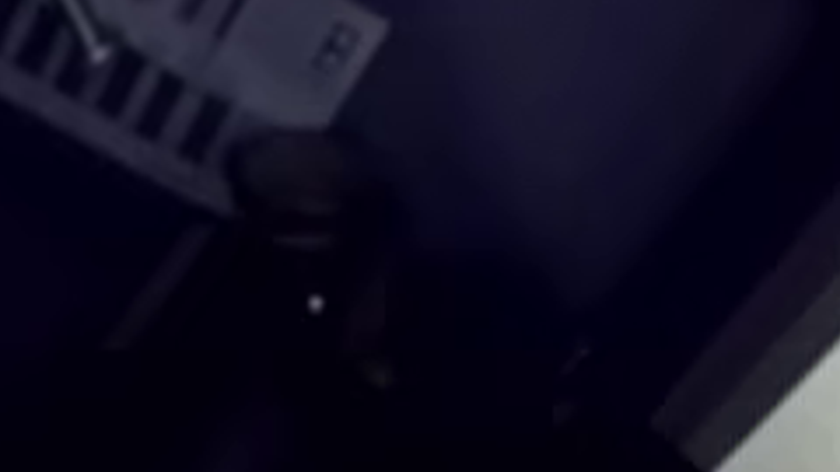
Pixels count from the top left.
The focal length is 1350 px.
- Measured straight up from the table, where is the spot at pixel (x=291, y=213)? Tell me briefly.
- Relative to the table, the height of the spot at pixel (x=291, y=213) is 0.6 in.
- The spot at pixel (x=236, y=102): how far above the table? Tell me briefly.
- Relative to the table, the height of the spot at pixel (x=236, y=102) is 0.0 in.
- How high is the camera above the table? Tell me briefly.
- The camera is 6.1 in above the table.
